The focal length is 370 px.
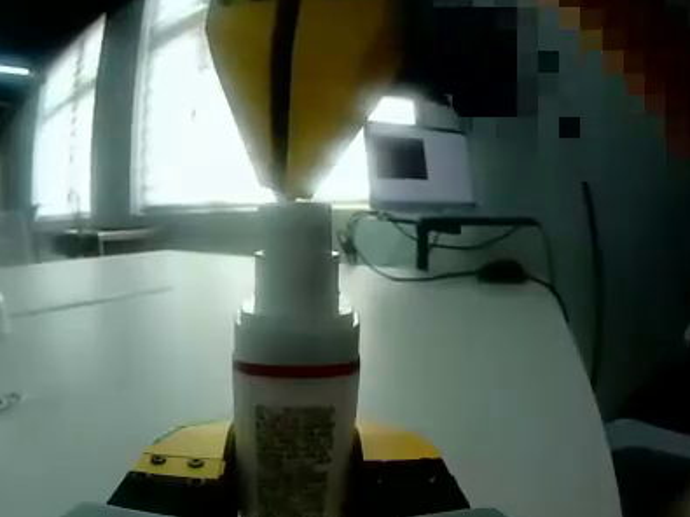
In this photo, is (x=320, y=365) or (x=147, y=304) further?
(x=147, y=304)

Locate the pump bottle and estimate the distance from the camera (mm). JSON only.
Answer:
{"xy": [296, 461], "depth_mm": 74}

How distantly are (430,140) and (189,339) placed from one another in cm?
94.7

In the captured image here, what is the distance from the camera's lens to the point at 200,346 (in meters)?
0.296

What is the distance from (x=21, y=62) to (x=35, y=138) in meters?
1.016

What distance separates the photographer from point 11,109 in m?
3.151

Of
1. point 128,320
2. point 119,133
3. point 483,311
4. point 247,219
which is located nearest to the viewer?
point 128,320

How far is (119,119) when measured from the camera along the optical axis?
2217 millimetres

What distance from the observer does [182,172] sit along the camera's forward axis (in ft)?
6.467

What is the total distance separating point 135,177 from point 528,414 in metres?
2.556

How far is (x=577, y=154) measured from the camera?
3.098 feet

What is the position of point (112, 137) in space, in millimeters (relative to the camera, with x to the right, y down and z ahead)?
(-1691, -933, 2257)

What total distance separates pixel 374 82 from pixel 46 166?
4177 millimetres

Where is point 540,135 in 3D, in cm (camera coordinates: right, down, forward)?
(62.8, -37.7, 100.1)

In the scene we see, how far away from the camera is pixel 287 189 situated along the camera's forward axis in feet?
0.245

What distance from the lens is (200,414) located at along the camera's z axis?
0.182 m

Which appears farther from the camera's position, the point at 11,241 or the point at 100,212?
the point at 100,212

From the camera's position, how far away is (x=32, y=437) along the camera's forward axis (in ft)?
0.401
